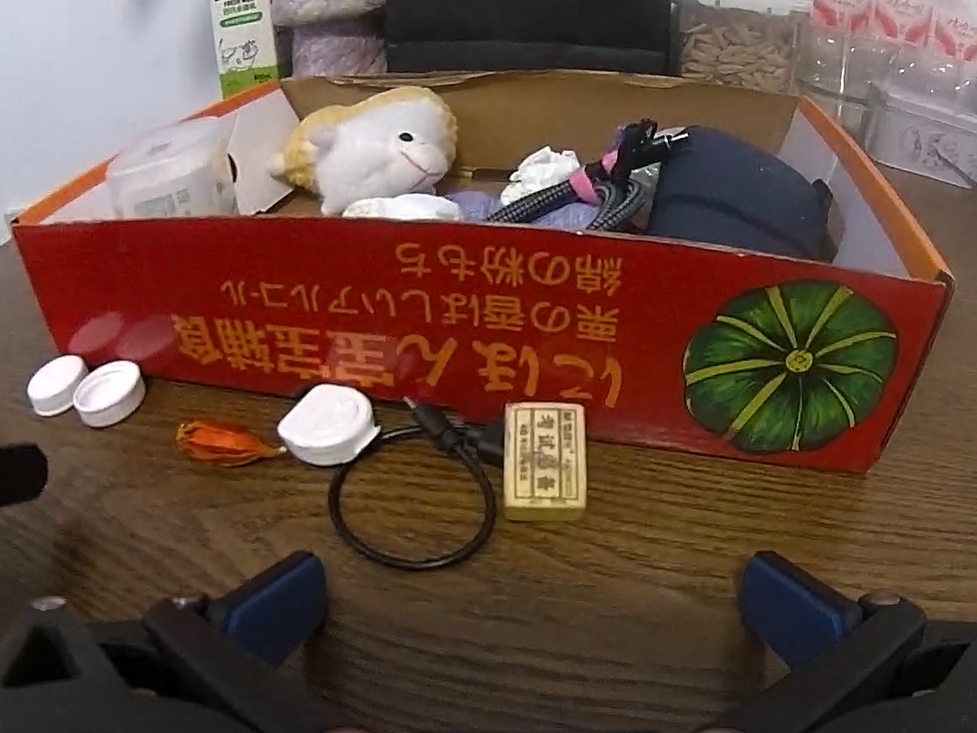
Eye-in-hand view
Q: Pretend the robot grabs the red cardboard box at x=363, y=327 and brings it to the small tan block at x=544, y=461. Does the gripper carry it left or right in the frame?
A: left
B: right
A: B
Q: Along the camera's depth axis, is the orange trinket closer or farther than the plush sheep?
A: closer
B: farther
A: A
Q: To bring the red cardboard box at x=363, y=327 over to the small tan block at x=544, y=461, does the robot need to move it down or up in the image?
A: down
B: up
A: A
